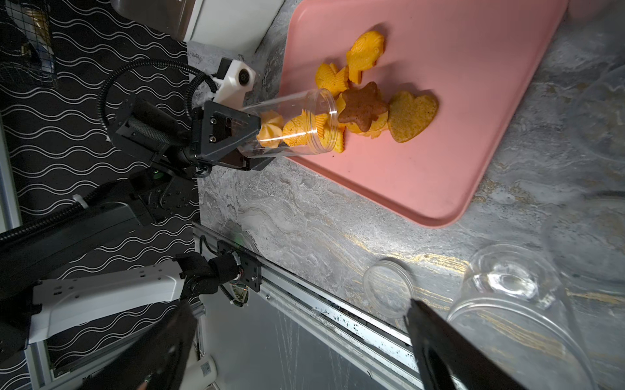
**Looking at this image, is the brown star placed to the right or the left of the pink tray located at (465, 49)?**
Left

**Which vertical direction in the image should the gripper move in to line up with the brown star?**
Up

